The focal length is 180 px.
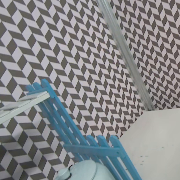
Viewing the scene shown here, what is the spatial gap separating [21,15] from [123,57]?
0.367 metres

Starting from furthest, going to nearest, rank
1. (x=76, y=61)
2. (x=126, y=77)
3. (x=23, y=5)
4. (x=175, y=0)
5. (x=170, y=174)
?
(x=126, y=77)
(x=76, y=61)
(x=23, y=5)
(x=175, y=0)
(x=170, y=174)

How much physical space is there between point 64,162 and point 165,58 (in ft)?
1.605

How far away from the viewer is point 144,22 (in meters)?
0.696

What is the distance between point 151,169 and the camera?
18.01 inches

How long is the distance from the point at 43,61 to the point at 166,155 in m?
0.441

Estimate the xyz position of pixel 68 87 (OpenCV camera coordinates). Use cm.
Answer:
(-5.9, -0.6, 67.2)

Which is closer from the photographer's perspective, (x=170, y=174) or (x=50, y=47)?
(x=170, y=174)

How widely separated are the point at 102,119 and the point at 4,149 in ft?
0.934

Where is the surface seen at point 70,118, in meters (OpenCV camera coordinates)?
(-0.035, 0.057, 0.434)

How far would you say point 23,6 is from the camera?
2.091ft

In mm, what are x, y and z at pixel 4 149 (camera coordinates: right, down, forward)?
(-183, 136, 562)

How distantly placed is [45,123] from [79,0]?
0.414 metres

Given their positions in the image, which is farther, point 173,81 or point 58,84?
point 173,81

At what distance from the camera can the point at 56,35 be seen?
0.677 m

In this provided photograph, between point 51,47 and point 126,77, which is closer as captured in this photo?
point 51,47

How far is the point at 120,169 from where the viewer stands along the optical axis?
39.9 cm

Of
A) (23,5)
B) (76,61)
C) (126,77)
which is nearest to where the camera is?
(23,5)

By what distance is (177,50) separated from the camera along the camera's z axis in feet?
2.092

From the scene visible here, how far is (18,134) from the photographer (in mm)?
582

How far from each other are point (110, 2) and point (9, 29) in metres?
0.365

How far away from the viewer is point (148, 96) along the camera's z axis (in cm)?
84.9

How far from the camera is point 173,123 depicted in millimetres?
571
